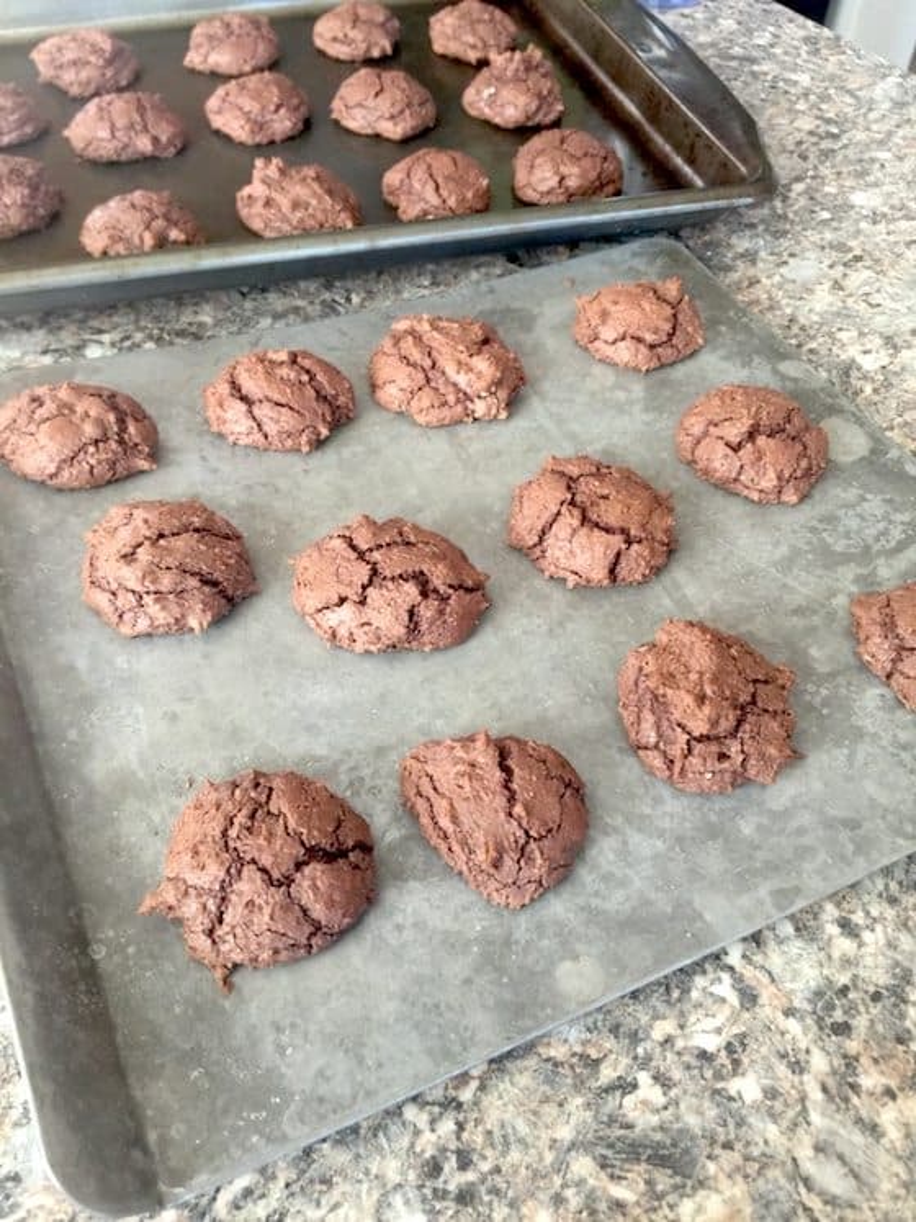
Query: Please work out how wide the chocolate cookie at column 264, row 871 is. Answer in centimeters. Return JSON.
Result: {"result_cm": 6.2}
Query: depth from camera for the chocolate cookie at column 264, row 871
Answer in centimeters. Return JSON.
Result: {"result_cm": 42.6}
